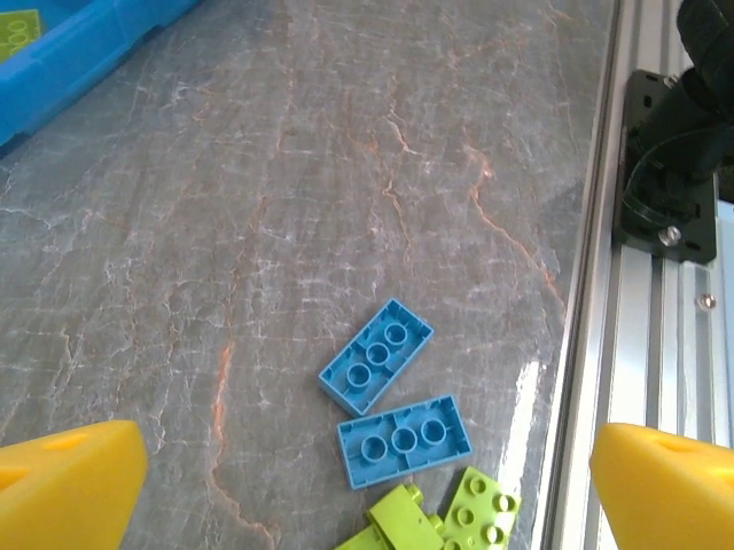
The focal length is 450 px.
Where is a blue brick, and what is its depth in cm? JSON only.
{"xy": [373, 360], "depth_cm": 25.7}
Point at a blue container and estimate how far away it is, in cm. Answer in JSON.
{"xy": [90, 34], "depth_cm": 31.9}
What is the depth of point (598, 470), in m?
0.09
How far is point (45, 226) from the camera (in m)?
0.30
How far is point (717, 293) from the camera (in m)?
0.31
